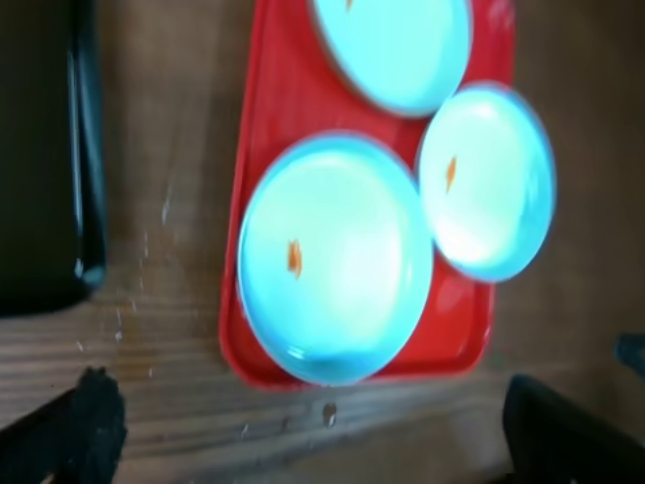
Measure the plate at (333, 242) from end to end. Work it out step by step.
True span ~ 18.7 cm
Edges: (335, 133), (335, 385)
Apparent span = 385 - 133 = 252 px
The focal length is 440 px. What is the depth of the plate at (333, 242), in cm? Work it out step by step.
Distance = focal length * true span / apparent span = 440 * 18.7 / 252 = 32.7 cm
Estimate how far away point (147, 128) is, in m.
0.27
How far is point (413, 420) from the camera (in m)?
0.40
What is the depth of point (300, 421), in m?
0.33
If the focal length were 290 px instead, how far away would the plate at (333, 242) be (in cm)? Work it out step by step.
Distance = focal length * true span / apparent span = 290 * 18.7 / 252 = 21.5 cm
